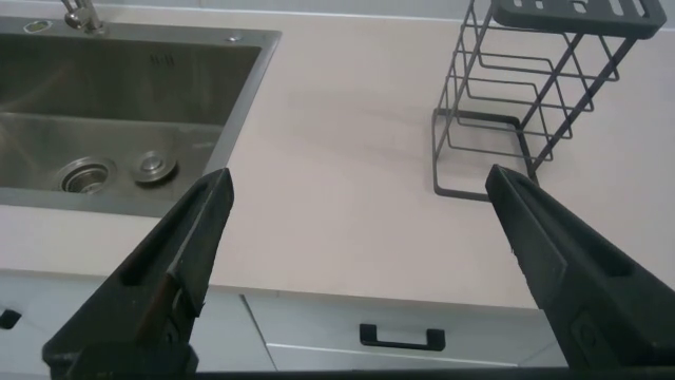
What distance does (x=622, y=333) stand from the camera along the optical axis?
6.7cm

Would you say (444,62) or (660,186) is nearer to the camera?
(660,186)

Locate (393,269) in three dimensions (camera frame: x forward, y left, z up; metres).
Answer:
(0.341, -0.058, -0.074)

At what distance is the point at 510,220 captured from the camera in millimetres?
111

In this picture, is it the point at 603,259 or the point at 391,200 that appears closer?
the point at 603,259

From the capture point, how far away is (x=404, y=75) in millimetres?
572

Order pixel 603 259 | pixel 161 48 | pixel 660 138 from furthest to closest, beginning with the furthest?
pixel 161 48 > pixel 660 138 > pixel 603 259

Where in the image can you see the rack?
[527, 95]

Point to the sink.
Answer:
(248, 78)

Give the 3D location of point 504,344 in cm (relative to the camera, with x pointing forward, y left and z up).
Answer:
(45.9, -22.9, -20.2)

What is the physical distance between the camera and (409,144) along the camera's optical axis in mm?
460

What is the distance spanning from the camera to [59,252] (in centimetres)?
35.0

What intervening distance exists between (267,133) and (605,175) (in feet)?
1.451

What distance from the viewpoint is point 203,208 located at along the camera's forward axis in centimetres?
10.1

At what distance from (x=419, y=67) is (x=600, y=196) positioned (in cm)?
33.8

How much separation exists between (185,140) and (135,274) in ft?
2.357

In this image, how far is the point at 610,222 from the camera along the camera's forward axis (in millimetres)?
385

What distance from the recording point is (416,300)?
322 mm

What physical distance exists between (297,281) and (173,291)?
10.15 inches
